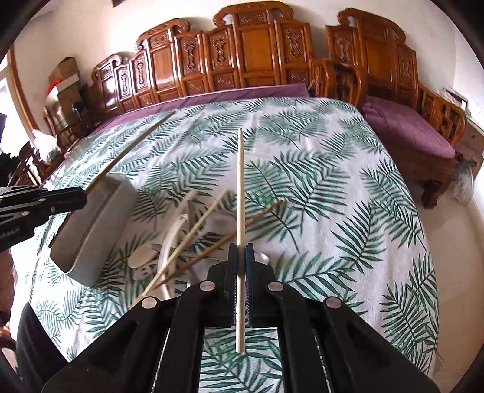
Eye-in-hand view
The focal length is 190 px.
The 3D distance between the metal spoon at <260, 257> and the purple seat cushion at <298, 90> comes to 100.3 cm.
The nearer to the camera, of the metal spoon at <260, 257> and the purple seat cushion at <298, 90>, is the metal spoon.
